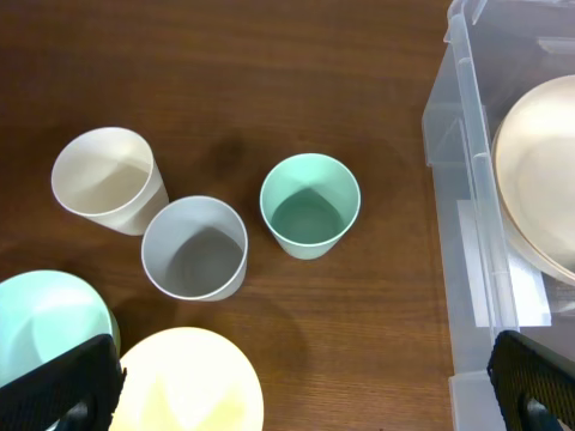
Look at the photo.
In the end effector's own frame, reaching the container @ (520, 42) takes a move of 19.1 cm to the right, 6.0 cm up and 31.4 cm forward.
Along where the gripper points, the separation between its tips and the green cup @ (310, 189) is 26.6 cm.
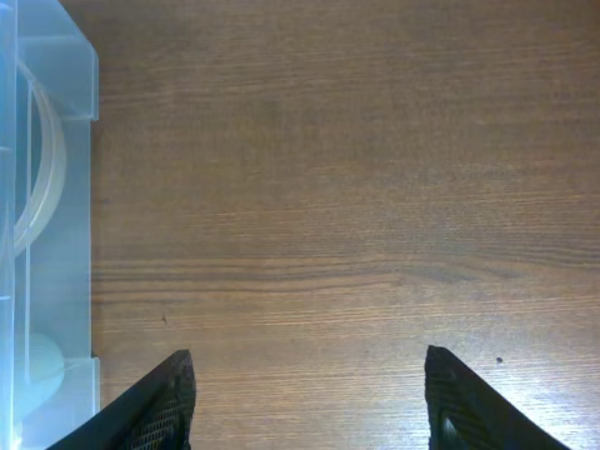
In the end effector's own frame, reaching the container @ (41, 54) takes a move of 17.3 cm to the left, 6.3 cm up and 21.6 cm forward.
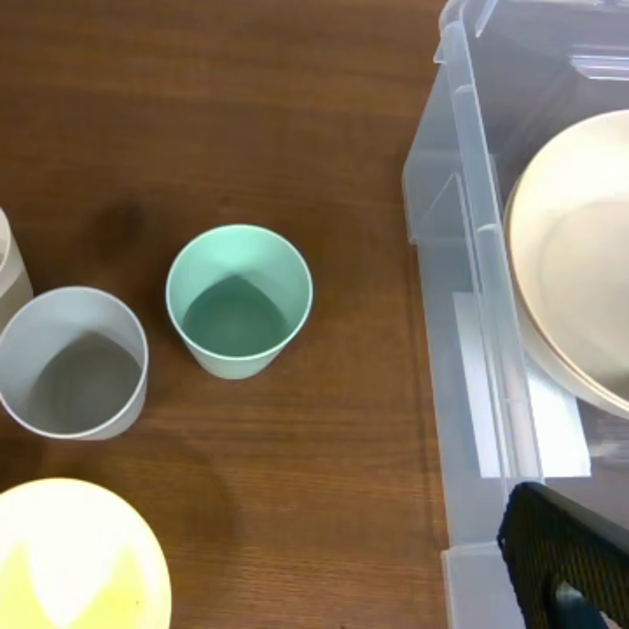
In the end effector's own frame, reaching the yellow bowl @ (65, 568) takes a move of 9.9 cm to the left, 20.0 cm down and 15.6 cm forward.
